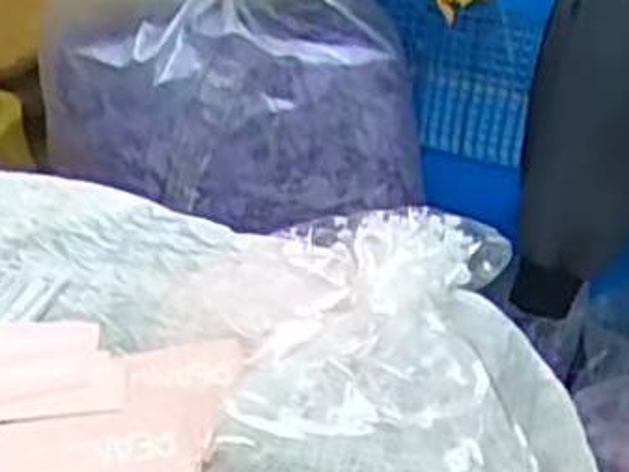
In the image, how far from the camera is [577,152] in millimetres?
1331

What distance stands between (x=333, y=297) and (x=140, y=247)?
5.78 inches

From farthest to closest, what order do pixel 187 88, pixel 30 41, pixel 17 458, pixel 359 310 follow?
1. pixel 30 41
2. pixel 187 88
3. pixel 359 310
4. pixel 17 458

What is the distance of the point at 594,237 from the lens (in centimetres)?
144.4

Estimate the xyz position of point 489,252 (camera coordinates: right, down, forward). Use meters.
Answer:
(0.106, 0.011, 0.670)

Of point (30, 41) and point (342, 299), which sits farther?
point (30, 41)

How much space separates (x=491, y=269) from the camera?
2.152 feet

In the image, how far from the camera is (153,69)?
1069mm

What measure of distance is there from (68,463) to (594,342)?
0.876 m

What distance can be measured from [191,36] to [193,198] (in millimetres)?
162

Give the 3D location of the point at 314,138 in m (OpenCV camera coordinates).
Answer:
(-0.002, -0.095, 1.083)

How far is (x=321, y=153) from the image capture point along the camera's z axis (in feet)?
3.577

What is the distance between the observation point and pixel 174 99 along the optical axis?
107.6 centimetres

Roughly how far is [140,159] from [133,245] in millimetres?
439

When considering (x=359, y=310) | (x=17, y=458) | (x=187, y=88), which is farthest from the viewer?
(x=187, y=88)

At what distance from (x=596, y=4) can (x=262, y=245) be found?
590 mm

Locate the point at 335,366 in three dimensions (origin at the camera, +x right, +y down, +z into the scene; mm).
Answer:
(10, 65, 526)

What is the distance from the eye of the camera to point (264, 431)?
48.9 cm

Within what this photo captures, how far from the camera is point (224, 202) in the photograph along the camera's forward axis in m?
1.096

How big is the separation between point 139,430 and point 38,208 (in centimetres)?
25.3

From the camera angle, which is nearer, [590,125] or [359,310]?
[359,310]

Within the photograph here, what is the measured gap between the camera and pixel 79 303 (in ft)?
2.055

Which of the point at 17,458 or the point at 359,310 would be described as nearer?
the point at 17,458
